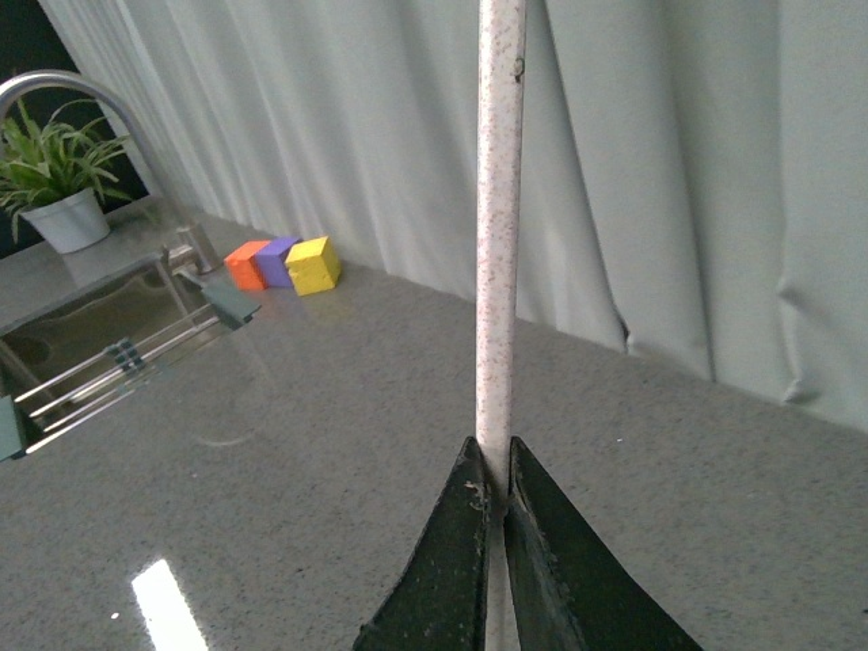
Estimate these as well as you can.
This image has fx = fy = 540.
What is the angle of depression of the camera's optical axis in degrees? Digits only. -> 32
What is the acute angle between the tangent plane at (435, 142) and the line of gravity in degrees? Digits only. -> 1
